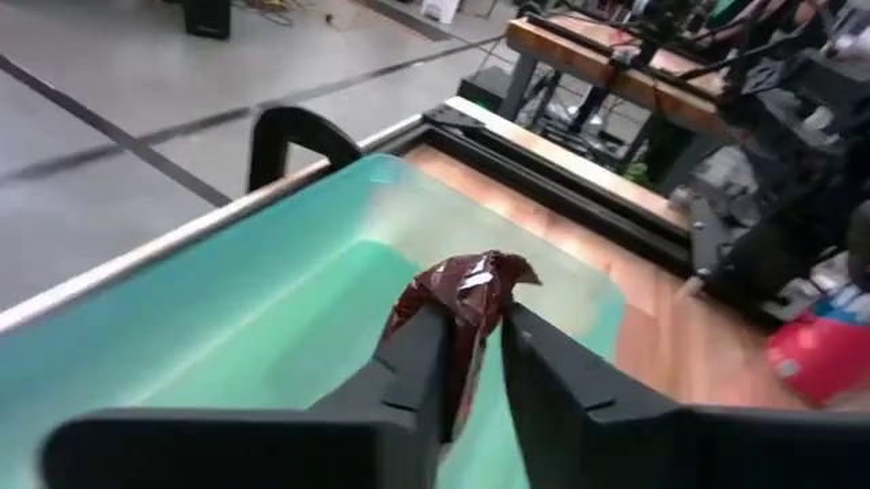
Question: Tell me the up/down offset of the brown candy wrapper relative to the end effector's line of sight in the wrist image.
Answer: 1.4 cm up

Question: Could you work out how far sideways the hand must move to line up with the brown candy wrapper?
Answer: 0.3 cm left

